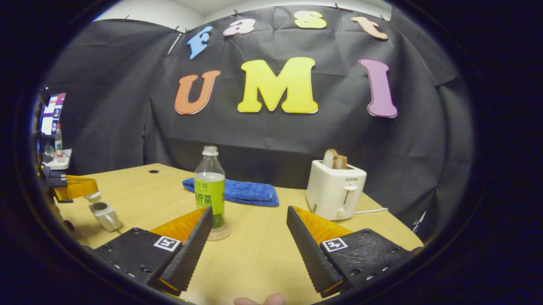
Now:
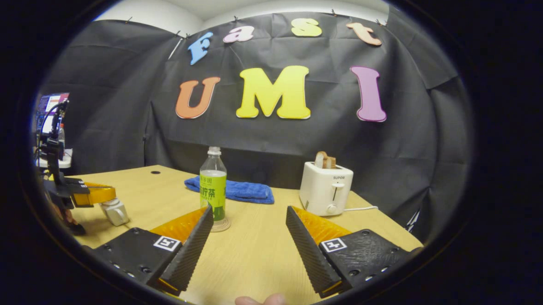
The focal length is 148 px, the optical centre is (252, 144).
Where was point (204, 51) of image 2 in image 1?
[203, 45]
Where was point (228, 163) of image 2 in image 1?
[229, 162]
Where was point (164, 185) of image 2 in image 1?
[162, 185]
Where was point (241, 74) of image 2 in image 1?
[243, 66]
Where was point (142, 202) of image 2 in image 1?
[137, 205]
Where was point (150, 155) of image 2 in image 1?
[149, 153]
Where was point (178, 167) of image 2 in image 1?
[178, 166]
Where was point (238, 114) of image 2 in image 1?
[239, 109]
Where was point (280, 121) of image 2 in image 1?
[285, 115]
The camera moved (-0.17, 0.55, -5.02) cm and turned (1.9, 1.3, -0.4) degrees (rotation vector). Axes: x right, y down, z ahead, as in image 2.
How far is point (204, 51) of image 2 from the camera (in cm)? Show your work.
In image 1: (203, 45)
Lens distortion: too large to triangulate
Depth ≈ 92.5 cm
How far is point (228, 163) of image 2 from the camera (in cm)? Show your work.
In image 1: (229, 162)
Lens distortion: small
Without the rotation = (229, 162) rotated by (-1.9, -1.3, 0.4) degrees = (225, 167)
Parallax in y = 167 − 163 = 4 px, too small to triangulate
Depth ≈ 73.7 cm
